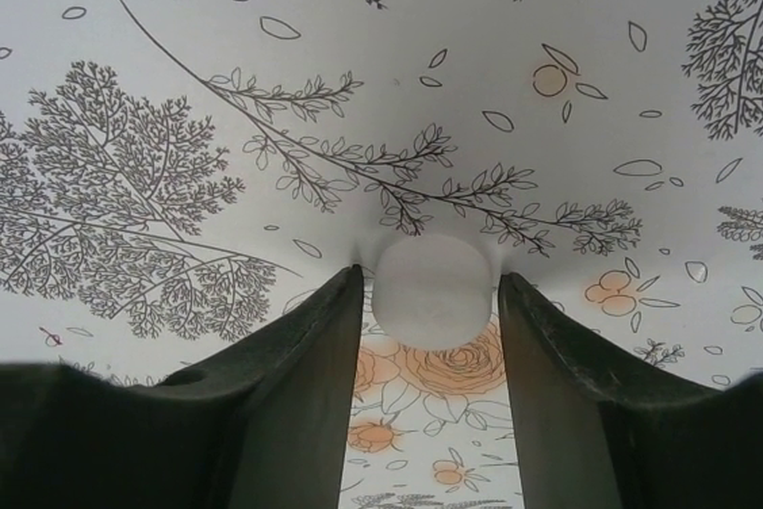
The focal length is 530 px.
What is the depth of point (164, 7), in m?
0.11
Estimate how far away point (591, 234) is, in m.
0.14
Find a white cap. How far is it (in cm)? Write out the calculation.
Position in the image: (433, 275)
Endpoints: (373, 289), (492, 295)
Span in the image = √((492 − 373)² + (295 − 289)²) = 119 px
Actual span ≈ 3.2 cm
Depth = focal length × actual span / span in the image = 530 × 3.2 / 119 = 14.3 cm
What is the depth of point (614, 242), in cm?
14.0
